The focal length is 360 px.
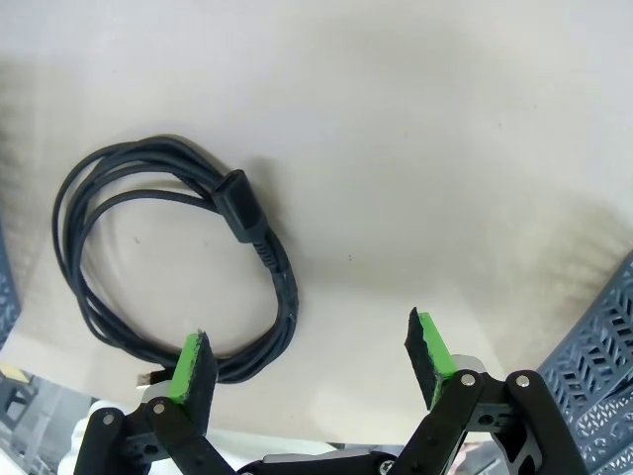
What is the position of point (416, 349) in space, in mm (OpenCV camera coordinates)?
(38, 41, 130)

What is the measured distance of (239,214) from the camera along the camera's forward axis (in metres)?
0.154

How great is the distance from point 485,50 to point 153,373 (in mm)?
293

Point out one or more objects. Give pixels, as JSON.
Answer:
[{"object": "cable", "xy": [284, 288]}]

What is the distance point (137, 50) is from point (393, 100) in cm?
12.6

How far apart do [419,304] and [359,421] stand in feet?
0.500

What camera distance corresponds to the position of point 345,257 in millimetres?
207

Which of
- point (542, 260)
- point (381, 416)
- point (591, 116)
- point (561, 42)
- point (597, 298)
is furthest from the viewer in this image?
point (381, 416)

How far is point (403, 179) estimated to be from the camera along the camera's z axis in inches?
7.16

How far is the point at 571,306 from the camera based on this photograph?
0.801ft

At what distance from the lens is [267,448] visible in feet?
1.017

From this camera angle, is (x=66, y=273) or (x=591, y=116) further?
(x=66, y=273)

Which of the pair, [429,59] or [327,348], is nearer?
[429,59]

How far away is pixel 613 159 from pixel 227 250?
0.837 feet

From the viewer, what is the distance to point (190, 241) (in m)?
0.197

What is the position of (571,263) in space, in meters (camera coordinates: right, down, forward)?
(0.186, 0.015, 0.219)

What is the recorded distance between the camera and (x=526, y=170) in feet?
0.589

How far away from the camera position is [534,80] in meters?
0.151
